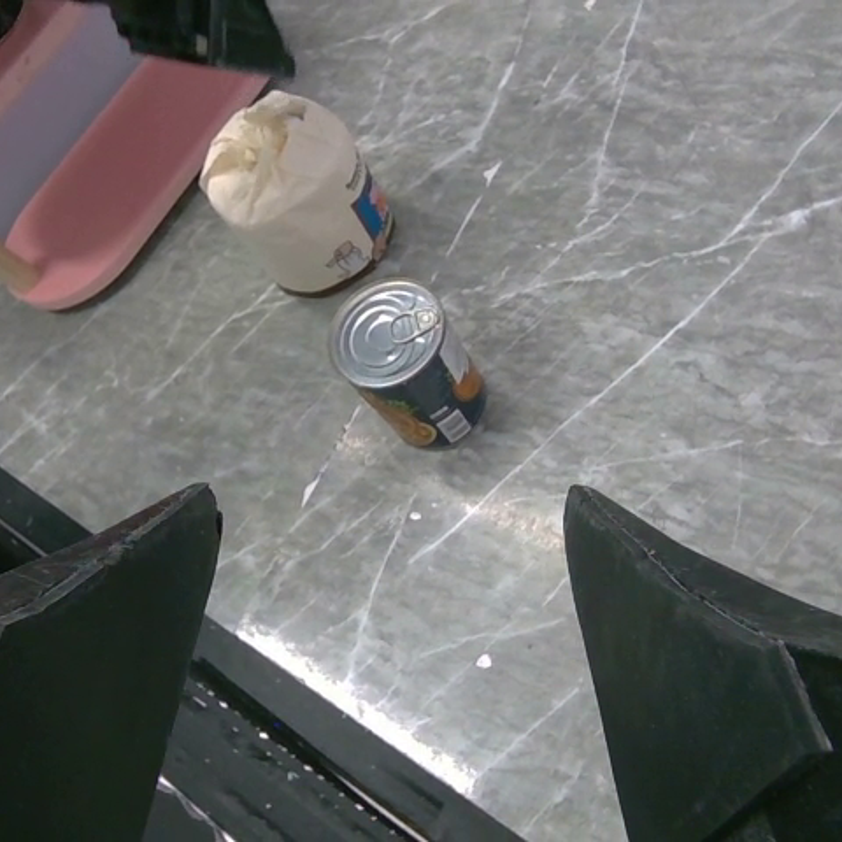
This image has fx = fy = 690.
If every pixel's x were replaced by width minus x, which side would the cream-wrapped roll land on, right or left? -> right
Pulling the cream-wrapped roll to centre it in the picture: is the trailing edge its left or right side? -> left
